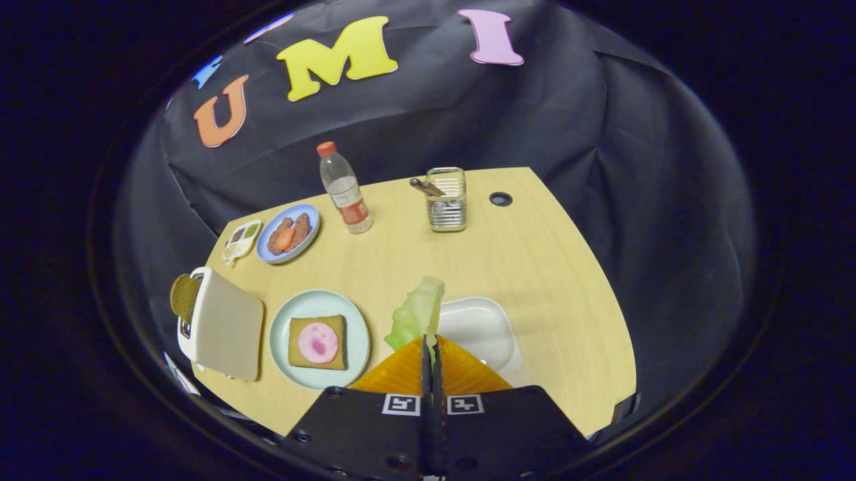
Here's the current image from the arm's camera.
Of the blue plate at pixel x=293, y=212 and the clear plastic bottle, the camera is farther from the blue plate.
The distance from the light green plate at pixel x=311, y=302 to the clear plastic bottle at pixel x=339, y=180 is 254 mm.
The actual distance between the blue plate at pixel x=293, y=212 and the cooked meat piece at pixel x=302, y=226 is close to 96 mm.
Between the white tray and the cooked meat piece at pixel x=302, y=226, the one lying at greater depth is the cooked meat piece.
